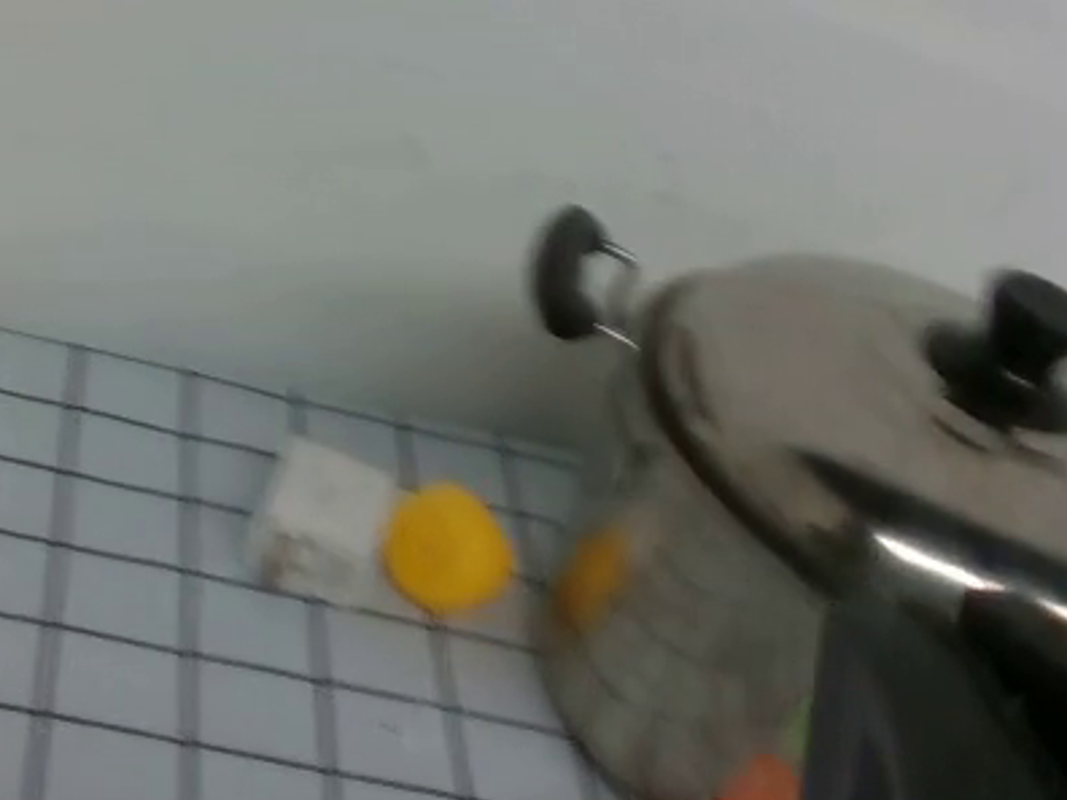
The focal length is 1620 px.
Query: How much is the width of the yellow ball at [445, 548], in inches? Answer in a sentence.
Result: The width across the yellow ball at [445, 548] works out to 1.9 in.
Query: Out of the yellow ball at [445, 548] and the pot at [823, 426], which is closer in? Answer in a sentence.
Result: Weighing the yellow ball at [445, 548] against the pot at [823, 426] for camera distance, the nearer is the pot.
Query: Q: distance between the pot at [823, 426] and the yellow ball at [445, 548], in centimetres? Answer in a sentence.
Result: The Euclidean distance from the pot at [823, 426] to the yellow ball at [445, 548] measures 16.3 cm.
